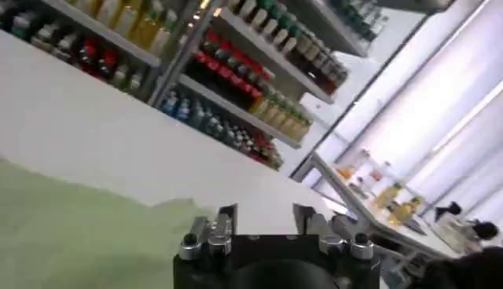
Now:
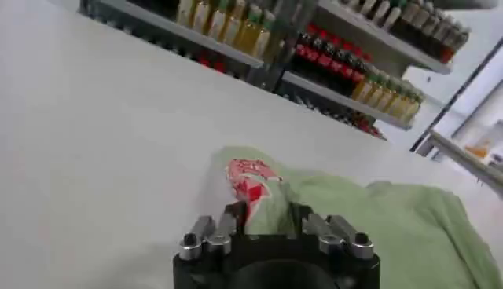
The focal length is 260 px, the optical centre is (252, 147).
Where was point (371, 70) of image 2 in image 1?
[268, 89]
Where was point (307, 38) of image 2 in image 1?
[209, 46]
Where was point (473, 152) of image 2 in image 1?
[341, 174]
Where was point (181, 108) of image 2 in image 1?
out of view
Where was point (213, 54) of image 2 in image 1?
[106, 42]
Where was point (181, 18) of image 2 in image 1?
out of view
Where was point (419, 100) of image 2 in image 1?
[308, 124]
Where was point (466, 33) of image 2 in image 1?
[345, 73]
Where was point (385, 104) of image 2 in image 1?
[279, 122]
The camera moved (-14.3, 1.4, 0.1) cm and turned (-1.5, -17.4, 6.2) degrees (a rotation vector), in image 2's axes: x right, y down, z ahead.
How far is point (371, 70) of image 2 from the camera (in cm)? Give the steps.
Same point in image 1: (268, 89)
Lens distortion: small
With the camera's turn undone = (268, 89) rotated by (1.5, 17.4, -6.2) degrees = (344, 72)
Disparity in x = 344 - 371 = -27 px
Pixels from centre = 344 - 252 = 92 px
Depth = (focal length * move right - pixels from centre * move ahead) / disparity = (260 * (-14.3) - 92 * 0.1) / (-27) = (-3718 - 9.2) / (-27) = -3727.2 / (-27) = 138.0 cm
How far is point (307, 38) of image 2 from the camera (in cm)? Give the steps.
Same point in image 1: (209, 46)
Lens distortion: small
With the camera's turn undone = (209, 46) rotated by (1.5, 17.4, -6.2) degrees = (277, 40)
Disparity in x = 277 - 307 = -30 px
Pixels from centre = 277 - 252 = 25 px
Depth = (focal length * move right - pixels from centre * move ahead) / disparity = (260 * (-14.3) - 25 * 0.1) / (-30) = (-3718 - 2.5) / (-30) = -3720.5 / (-30) = 124.0 cm
